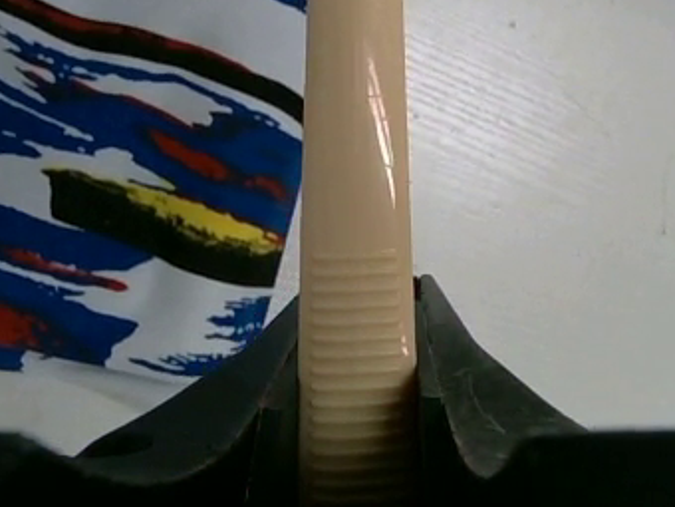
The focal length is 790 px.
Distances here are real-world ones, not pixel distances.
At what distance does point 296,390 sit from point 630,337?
12.20 inches

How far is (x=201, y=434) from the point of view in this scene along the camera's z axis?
0.080 metres

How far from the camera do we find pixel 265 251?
0.291 metres

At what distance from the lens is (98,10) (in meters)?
0.280

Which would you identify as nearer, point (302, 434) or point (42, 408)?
point (302, 434)

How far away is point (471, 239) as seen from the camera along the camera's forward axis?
34.8cm

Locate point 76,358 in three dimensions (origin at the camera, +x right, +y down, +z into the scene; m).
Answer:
(-0.092, 0.037, 0.289)

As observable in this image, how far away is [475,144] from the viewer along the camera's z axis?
1.137 feet

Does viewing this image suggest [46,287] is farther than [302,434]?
Yes

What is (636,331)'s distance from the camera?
369 mm

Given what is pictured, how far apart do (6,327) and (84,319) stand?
2.5 cm

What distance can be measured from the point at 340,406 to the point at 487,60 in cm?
28.3

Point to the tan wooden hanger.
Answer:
(358,6)

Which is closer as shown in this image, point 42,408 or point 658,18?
point 42,408

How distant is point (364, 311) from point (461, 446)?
0.085 ft

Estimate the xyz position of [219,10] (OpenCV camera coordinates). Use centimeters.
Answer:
(-4.2, -8.6, 27.7)

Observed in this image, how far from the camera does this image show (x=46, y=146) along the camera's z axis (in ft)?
0.948

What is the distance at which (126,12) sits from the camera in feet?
0.917
